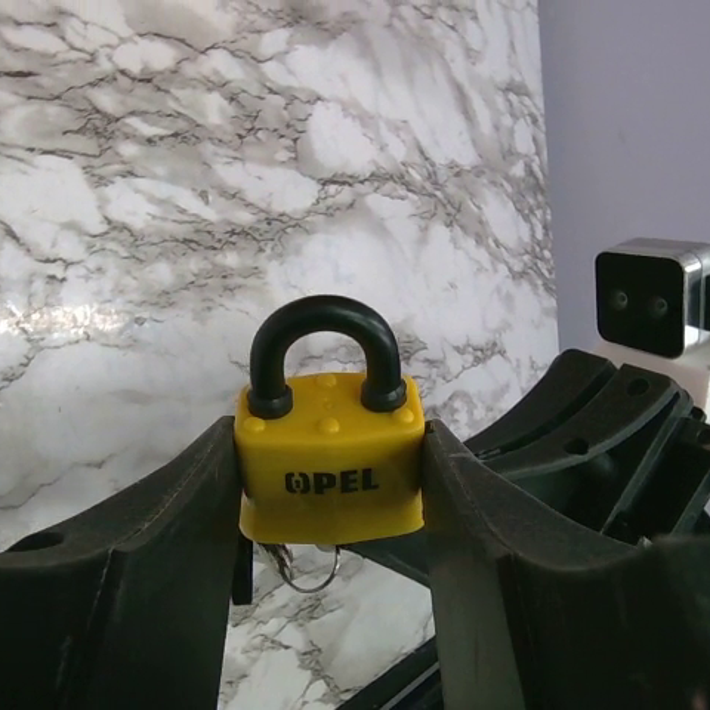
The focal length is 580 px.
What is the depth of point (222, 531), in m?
0.117
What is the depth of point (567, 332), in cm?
68.9
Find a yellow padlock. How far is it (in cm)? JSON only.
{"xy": [329, 443], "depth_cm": 12.8}
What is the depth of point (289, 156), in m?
0.320
